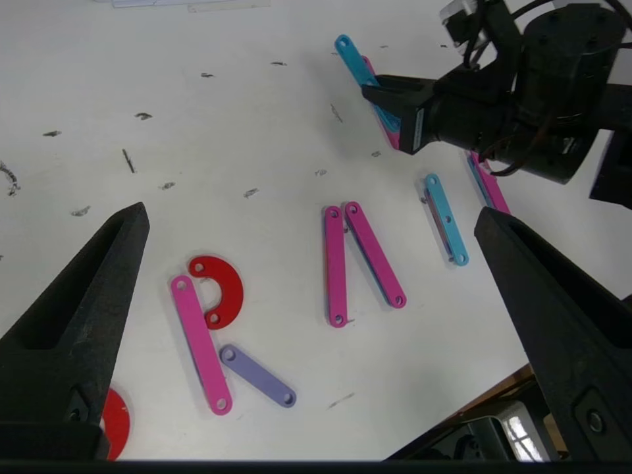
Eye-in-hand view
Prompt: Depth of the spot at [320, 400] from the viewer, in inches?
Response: About 16.9 in.

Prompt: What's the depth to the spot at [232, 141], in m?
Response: About 0.447 m.

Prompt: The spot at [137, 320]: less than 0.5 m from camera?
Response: Yes.

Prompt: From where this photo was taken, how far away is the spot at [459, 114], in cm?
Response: About 39.4 cm.

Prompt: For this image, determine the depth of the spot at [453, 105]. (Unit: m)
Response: About 0.393 m.

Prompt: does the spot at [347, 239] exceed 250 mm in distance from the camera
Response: Yes.

